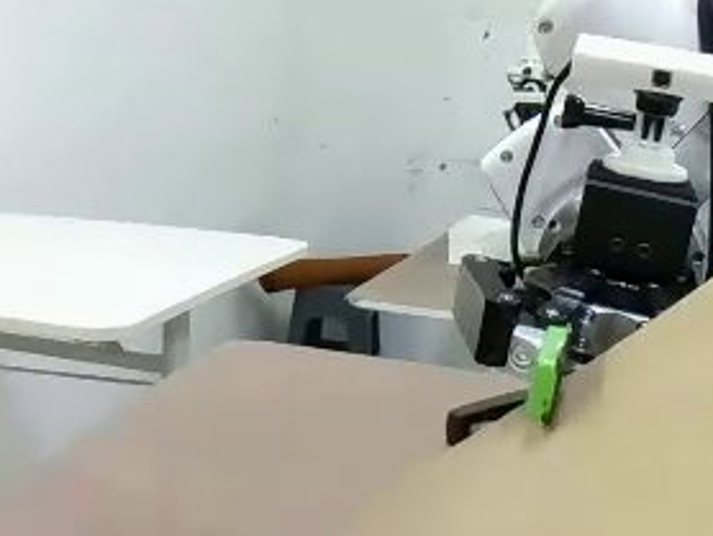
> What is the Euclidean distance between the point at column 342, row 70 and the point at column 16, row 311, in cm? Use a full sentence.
The real-world distance between the point at column 342, row 70 and the point at column 16, row 311 is approximately 244.8 cm.
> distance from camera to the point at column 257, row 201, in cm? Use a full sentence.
Looking through the camera, the point at column 257, row 201 is about 321.1 cm away.
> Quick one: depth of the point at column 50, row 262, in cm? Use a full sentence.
The point at column 50, row 262 appears at a camera distance of 119.3 cm.
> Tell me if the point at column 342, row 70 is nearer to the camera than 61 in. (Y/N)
N
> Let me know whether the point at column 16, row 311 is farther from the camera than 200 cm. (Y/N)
N
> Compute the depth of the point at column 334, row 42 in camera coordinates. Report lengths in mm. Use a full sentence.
The point at column 334, row 42 appears at a camera distance of 3269 mm.
